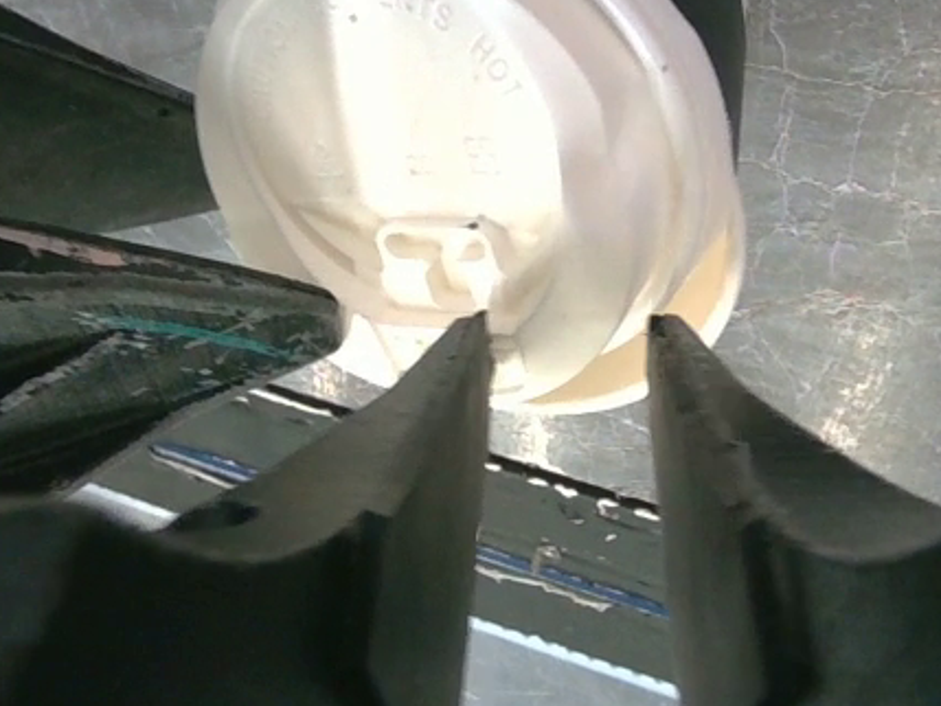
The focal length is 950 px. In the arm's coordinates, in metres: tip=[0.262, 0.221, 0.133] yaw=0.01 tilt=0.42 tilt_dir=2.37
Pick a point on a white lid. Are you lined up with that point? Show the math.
White lid: pixel (468, 130)
Going straight down, the gripper lands at: (568, 329)
Error right in the picture: about -0.015 m
Error up in the picture: about 0.032 m
Picture right, in the arm's axes = (cos(yaw), sin(yaw)) = (cos(0.01), sin(0.01)) = (1.000, 0.010)
Picture up, in the arm's axes = (-sin(yaw), cos(yaw)) = (-0.010, 1.000)
Move = error right * picture right + error up * picture up = -0.015 * (1.000, 0.010) + 0.032 * (-0.010, 1.000) = (-0.015, 0.032) m
Goal = tip + move = (0.262, 0.221) + (-0.015, 0.032) = (0.247, 0.253) m
Length of the move = sqrt((-0.015)^2 + 0.032^2) = 0.035 m
Lined up (within 0.02 m)? 0.035 >= 0.02, so no
